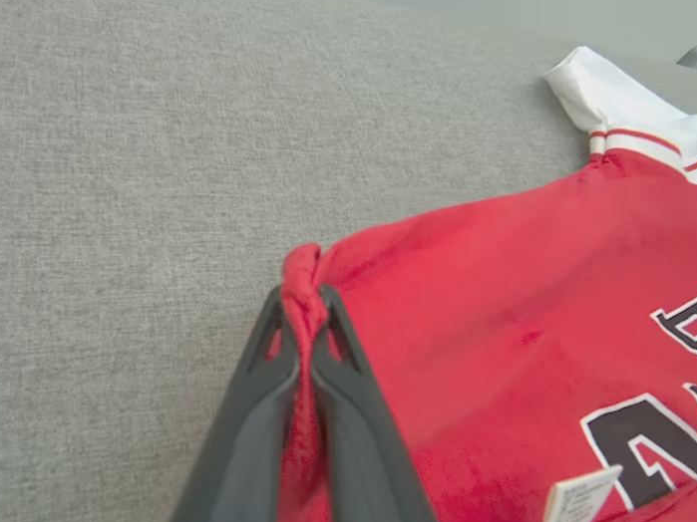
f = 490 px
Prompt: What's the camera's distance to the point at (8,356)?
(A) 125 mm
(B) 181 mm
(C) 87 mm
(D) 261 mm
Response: A

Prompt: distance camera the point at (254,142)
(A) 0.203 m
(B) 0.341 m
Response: A

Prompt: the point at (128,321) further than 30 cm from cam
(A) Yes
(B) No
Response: B

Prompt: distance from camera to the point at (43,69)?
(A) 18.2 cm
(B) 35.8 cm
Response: A

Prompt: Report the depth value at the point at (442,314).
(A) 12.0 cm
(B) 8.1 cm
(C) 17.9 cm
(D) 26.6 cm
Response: C

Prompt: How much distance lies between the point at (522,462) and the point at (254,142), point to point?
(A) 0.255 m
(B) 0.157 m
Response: B

